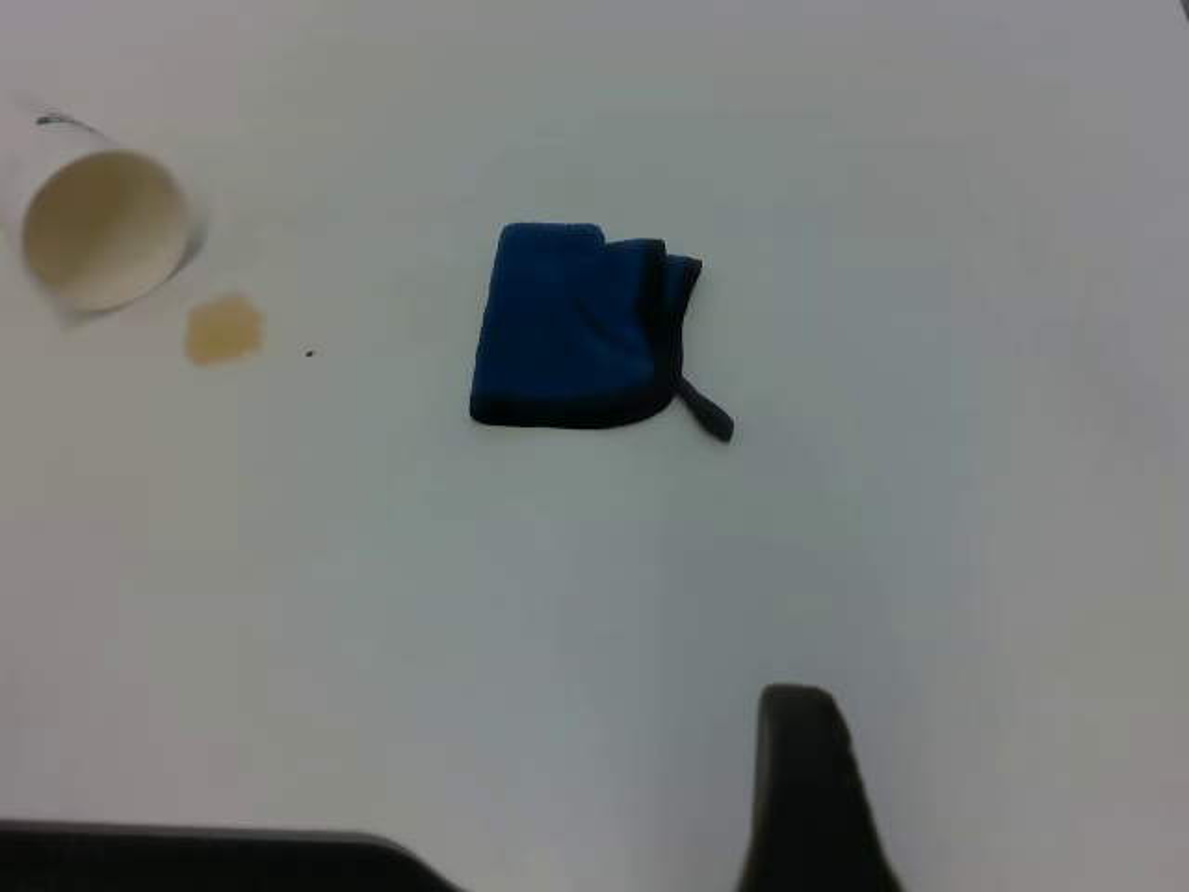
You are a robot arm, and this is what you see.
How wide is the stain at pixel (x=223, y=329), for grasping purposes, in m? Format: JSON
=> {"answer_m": 0.041}
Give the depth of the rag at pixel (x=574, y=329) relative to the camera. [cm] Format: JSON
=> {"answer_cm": 57.7}
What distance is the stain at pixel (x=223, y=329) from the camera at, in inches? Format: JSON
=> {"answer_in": 23.6}
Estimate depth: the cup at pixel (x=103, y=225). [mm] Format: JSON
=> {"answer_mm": 607}
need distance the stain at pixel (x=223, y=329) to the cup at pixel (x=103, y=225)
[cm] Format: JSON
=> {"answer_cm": 8.7}
